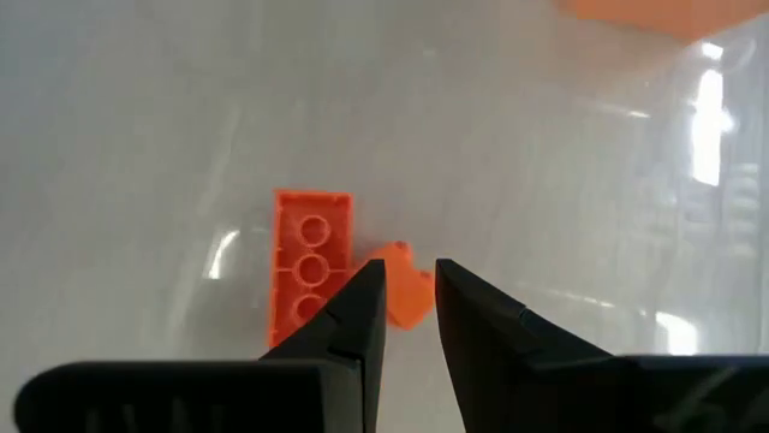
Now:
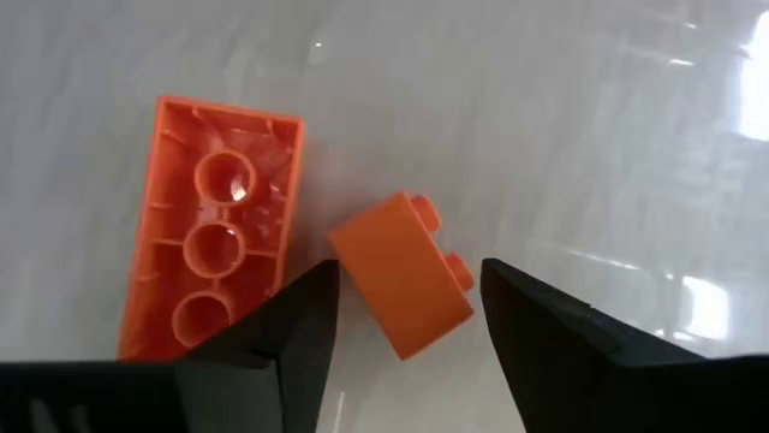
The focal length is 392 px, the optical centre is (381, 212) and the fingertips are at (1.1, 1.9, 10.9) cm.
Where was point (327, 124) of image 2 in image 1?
[363, 195]
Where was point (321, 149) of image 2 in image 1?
[362, 210]
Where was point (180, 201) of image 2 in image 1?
[291, 245]
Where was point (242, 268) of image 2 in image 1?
[327, 280]
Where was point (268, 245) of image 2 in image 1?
[340, 265]
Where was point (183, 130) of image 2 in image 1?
[288, 206]
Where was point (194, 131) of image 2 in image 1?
[294, 206]
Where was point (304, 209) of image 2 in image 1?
[355, 245]
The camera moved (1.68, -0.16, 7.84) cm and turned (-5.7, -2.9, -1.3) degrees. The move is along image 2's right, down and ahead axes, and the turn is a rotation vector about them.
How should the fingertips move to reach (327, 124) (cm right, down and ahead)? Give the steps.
Same point in image 1: (363, 195)
Lens distortion: small
With the camera's turn undone = (363, 195) rotated by (5.7, 2.9, 1.3) degrees = (384, 155)
Shift in x = 384 - 327 = 57 px
Pixels from centre = 384 - 381 = 3 px
Depth = (focal length * move right - pixels from centre * move ahead) / shift = (392 * 1.68 - 3 * 7.84) / 57 = (658.56 - 23.52) / 57 = 635.04 / 57 = 11.1 cm
Right of the camera = (x - centre x) * depth / focal length = (327 - 381) * 11.1 / 392 = -1.5 cm
Down from the camera = (y - centre y) * depth / focal length = (124 - 212) * 11.1 / 392 = -2.5 cm
From the fingertips = (right, down, depth) - fingertips = (-1.5, -2.5, 11.1) - (1.1, 1.9, 10.9) = (-2.6, -4.4, 0.2) cm
Between the fingers? no
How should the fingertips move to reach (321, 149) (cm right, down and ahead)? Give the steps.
Same point in image 1: (362, 210)
Lens distortion: small
With the camera's turn undone = (362, 210) rotated by (5.7, 2.9, 1.3) degrees = (382, 171)
Shift in x = 382 - 321 = 61 px
Pixels from centre = 382 - 381 = 1 px
Depth = (focal length * move right - pixels from centre * move ahead) / shift = (392 * 1.68 - 1 * 7.84) / 61 = (658.56 - 7.84) / 61 = 650.72 / 61 = 10.7 cm
Right of the camera = (x - centre x) * depth / focal length = (321 - 381) * 10.7 / 392 = -1.6 cm
Down from the camera = (y - centre y) * depth / focal length = (149 - 212) * 10.7 / 392 = -1.7 cm
From the fingertips = (right, down, depth) - fingertips = (-1.6, -1.7, 10.7) - (1.1, 1.9, 10.9) = (-2.7, -3.6, -0.2) cm
Between the fingers? no
